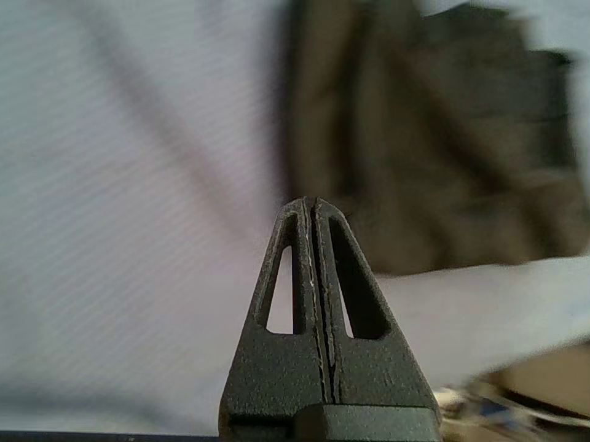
- How far is the spot at pixel (399, 381) from me, looking through this camera? Roughly is fine. Say it as you would aloud.
- Seven centimetres
- Which is closer: the spot at pixel (317, 156), the spot at pixel (59, 71)?
- The spot at pixel (59, 71)
- Check which of the spot at pixel (250, 180) and the spot at pixel (403, 105) is farther from the camera.
- The spot at pixel (403, 105)
- Give me the range from the camera to the spot at pixel (129, 65). Roughly is fine. Say it as you would aloud.
- Thirty centimetres
- Please tell me the depth of the spot at pixel (222, 103) as seen from the camera. Roughly is fine. Say it as you would aloud.
- Thirty-three centimetres
